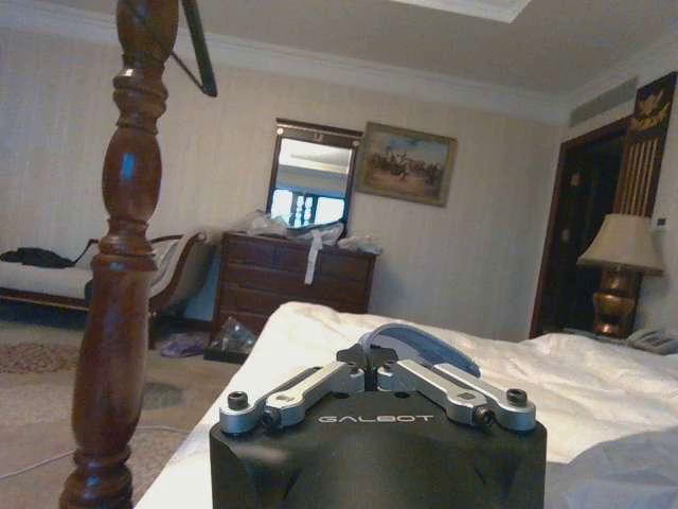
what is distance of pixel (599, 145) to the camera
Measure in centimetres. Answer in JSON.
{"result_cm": 330.7}
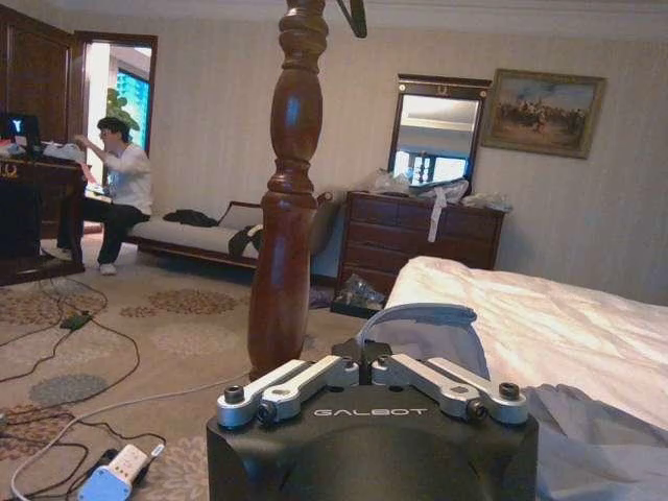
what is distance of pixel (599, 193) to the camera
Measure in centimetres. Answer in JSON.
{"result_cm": 323.5}
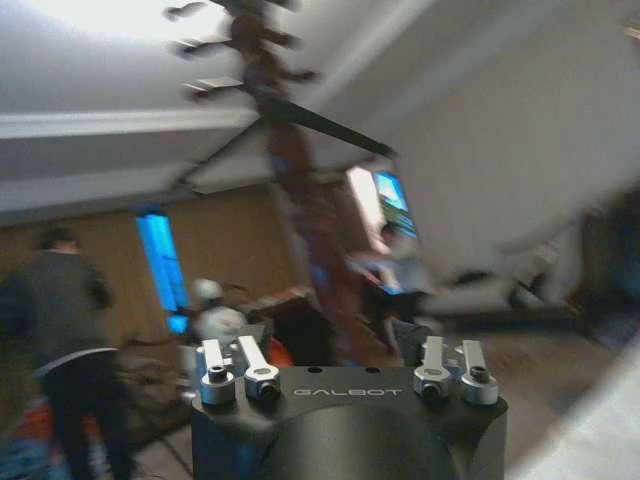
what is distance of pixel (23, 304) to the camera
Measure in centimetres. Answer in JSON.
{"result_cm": 190.6}
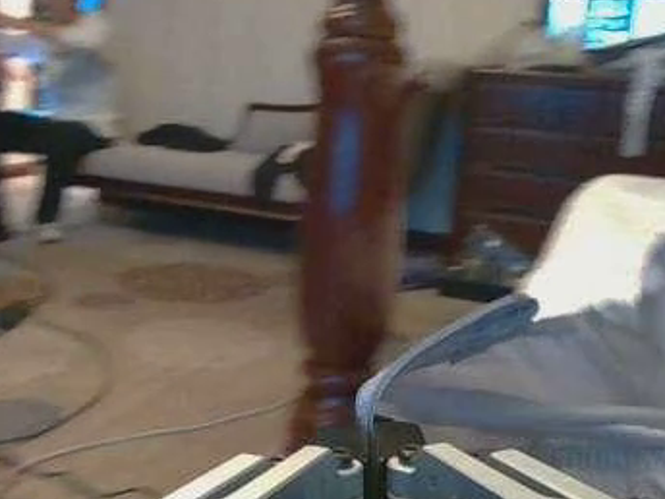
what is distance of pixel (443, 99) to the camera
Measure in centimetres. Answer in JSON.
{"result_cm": 320.1}
